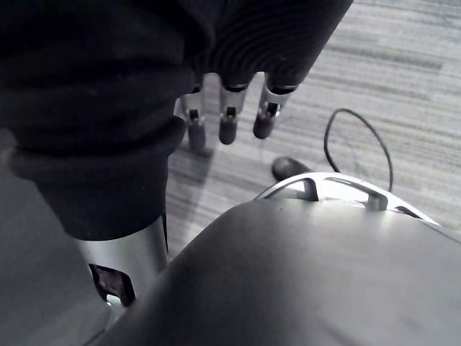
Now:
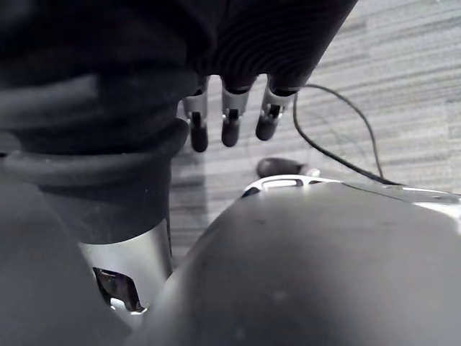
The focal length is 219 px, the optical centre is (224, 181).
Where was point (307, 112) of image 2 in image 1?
[344, 129]
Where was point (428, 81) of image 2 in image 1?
out of view
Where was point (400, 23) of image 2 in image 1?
out of view
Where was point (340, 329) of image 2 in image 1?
out of view
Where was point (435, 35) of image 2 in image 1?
out of view
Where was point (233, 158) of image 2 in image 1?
[250, 143]
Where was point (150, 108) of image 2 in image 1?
on the gripper
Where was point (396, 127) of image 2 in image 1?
[422, 181]
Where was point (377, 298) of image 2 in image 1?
out of view
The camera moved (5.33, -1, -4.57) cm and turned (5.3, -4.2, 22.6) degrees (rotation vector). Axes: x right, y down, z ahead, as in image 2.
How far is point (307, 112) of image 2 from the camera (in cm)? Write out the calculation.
In image 1: (344, 129)
Lens distortion: small
Corrected for the turn = (344, 129) rotated by (-5.3, 4.2, -22.6) degrees = (336, 102)
Shift in x = 336 - 307 = 29 px
Pixels from centre = 336 - 224 = 112 px
Depth = (focal length * move right - pixels from centre * move ahead) / shift = (219 * 5.33 - 112 * (-4.57)) / 29 = (1167.27 - (-511.84)) / 29 = 1679.11 / 29 = 57.9 cm
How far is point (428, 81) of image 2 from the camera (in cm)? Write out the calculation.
In image 1: out of view, so can't triangulate
Estimated depth: about 48.3 cm
